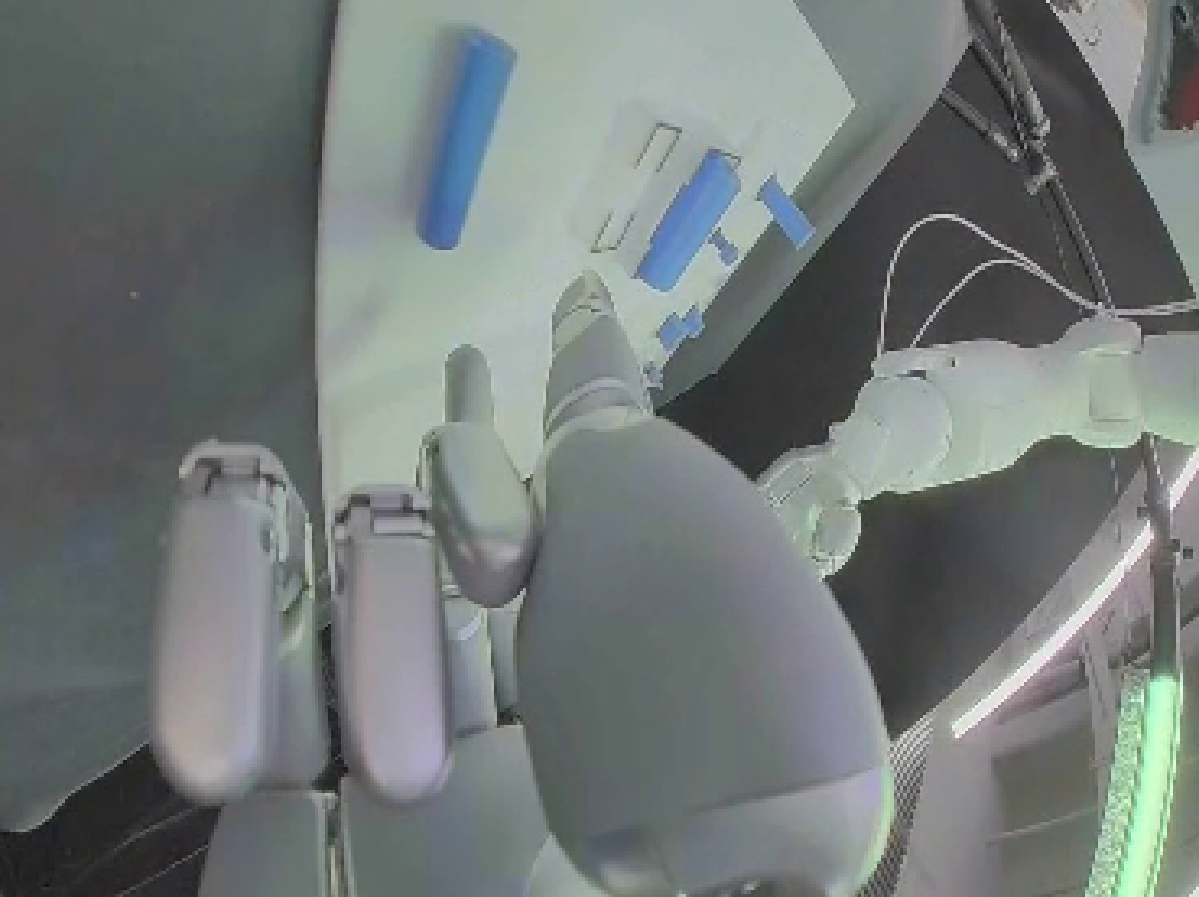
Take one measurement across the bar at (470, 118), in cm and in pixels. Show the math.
Real size ~ 5.0 cm
Endpoints: (438, 249), (492, 34)
Size in the image = sqrt((492 - 438)**2 + (249 - 34)**2) = 222 px
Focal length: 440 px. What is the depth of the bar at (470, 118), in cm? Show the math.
Depth = focal length * real size / size in the image = 440 * 5.0 / 222 = 9.9 cm
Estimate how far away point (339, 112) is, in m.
0.084
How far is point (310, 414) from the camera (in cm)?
16.1
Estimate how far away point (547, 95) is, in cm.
11.9
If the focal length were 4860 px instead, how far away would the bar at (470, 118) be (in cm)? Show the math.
Depth = focal length * real size / size in the image = 4860 * 5.0 / 222 = 109.5 cm
